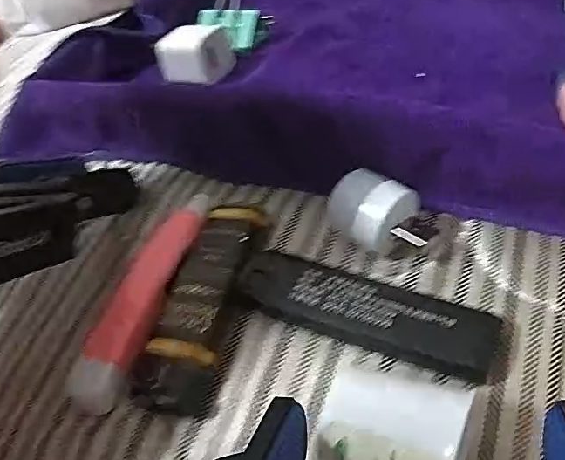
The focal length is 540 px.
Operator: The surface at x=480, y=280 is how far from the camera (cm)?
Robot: 15.8
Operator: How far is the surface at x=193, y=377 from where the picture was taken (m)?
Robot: 0.147
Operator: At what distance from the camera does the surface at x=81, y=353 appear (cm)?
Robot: 15.9
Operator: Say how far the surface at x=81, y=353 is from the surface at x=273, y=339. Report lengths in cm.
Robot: 6.2
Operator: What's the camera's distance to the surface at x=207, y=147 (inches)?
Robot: 8.5
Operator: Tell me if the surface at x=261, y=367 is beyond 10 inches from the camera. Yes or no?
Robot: no
